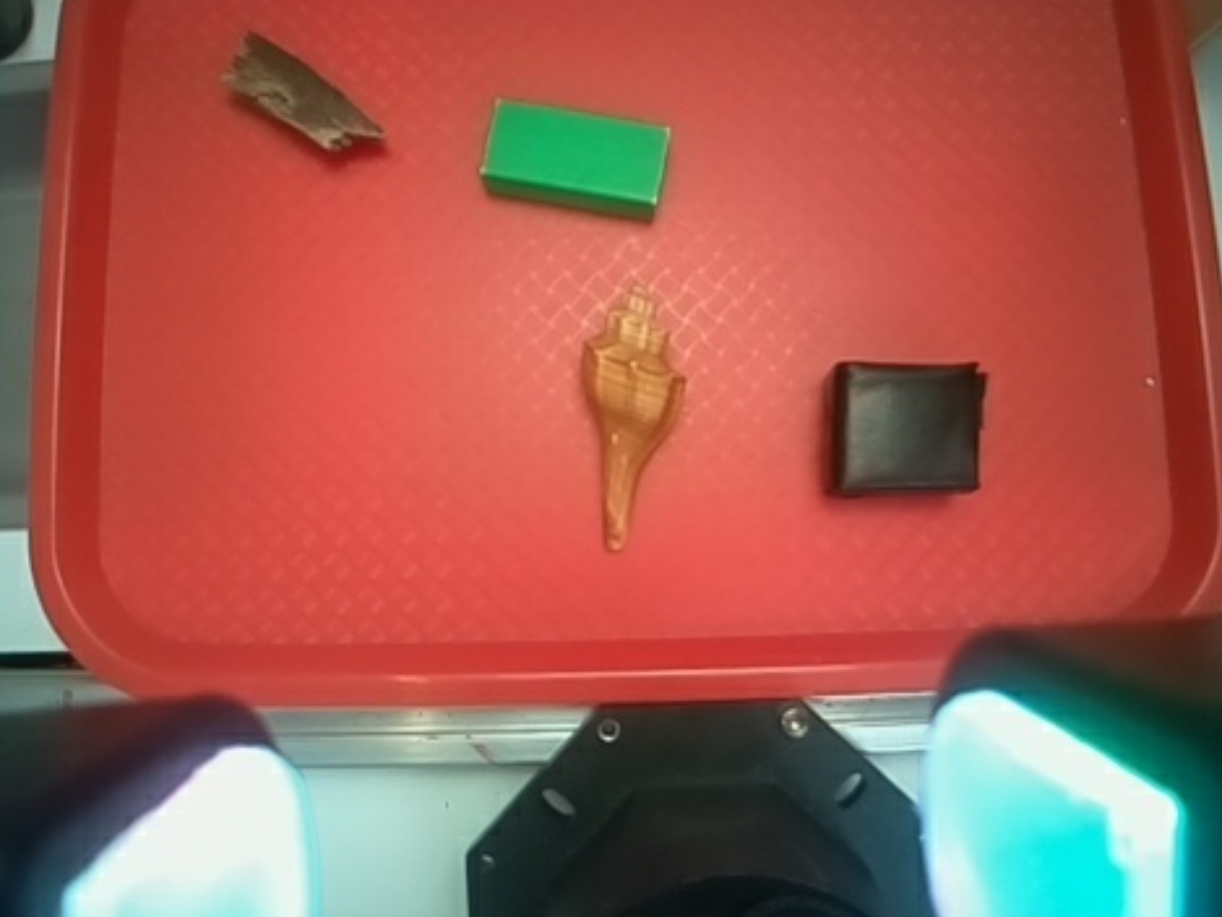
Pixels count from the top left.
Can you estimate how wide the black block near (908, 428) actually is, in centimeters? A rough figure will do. Approximately 5 centimeters
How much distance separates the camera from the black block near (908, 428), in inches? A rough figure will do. Approximately 11 inches
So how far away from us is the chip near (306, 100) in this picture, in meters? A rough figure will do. Approximately 0.29 meters
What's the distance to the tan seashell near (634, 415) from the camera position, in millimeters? Approximately 275 millimeters
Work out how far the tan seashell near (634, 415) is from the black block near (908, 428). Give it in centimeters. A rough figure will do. Approximately 9 centimeters
